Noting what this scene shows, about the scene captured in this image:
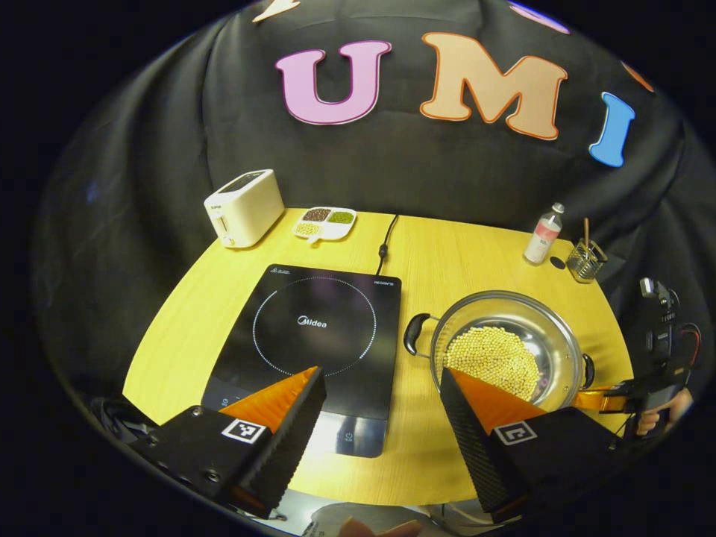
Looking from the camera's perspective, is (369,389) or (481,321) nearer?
(369,389)

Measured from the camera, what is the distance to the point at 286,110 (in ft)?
1.551

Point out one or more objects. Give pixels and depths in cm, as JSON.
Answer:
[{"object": "tabletop", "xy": [428, 262], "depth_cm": 52.9}]

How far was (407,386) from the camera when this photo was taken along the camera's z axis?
12.04 inches

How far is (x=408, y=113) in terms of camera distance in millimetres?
434

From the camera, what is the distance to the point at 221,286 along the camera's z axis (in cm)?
48.1

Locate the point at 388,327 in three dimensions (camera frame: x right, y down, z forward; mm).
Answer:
(45, 100, 347)

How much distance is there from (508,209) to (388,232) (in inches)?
14.70

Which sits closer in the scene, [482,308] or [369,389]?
[369,389]

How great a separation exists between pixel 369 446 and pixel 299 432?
198 mm

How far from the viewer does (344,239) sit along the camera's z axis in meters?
0.601

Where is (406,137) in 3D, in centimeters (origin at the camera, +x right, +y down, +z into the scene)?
(10.6, -36.0, 48.8)

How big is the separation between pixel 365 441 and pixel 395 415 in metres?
0.071

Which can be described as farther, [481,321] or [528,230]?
[528,230]

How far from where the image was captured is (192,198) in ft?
1.990

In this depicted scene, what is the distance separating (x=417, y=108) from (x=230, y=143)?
542mm

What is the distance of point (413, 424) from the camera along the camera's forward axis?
0.259 metres

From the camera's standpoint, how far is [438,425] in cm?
25.2
